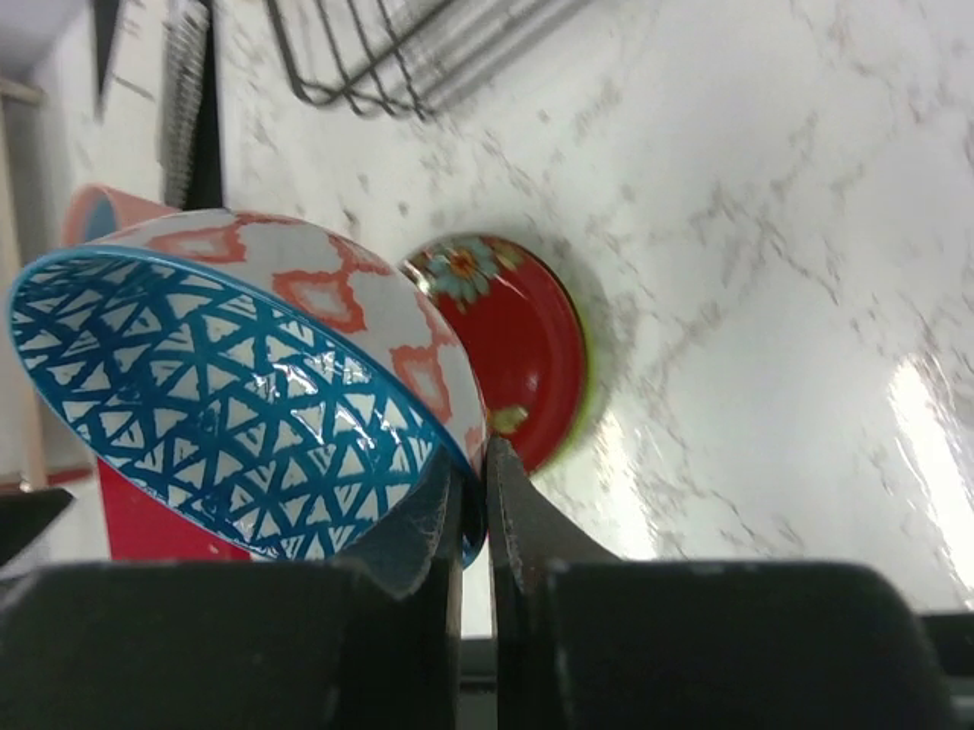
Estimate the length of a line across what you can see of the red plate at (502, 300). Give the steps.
Physical span ≈ 13.5 cm
Edges: (459, 236), (569, 429)
Apparent span = √((569 - 459)² + (429 - 236)²) = 222 px
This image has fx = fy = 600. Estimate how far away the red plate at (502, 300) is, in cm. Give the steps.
Depth = focal length × physical span / apparent span = 600 × 13.5 / 222 = 36.5 cm
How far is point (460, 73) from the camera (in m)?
0.40
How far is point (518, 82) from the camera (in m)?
0.37
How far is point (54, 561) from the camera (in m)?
0.73
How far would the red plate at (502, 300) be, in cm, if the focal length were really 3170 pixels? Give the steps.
Depth = focal length × physical span / apparent span = 3170 × 13.5 / 222 = 192.8 cm
